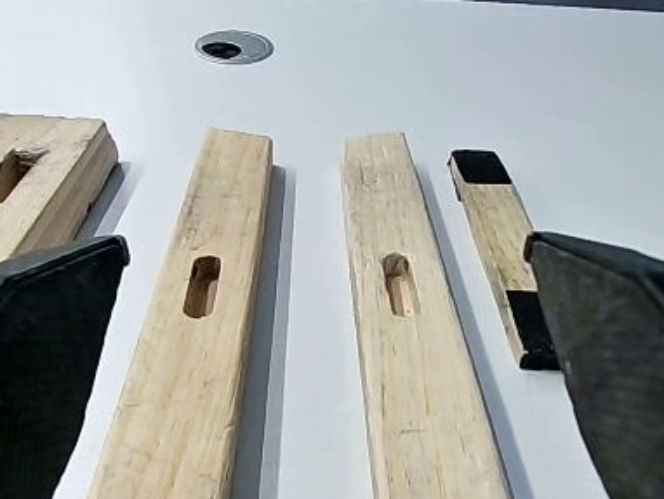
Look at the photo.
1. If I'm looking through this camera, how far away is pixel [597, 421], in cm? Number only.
7.7
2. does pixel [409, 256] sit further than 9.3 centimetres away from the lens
Yes
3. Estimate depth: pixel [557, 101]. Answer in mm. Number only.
358
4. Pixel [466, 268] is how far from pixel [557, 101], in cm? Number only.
18.7
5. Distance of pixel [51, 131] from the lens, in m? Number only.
0.251
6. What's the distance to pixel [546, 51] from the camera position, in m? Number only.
0.416
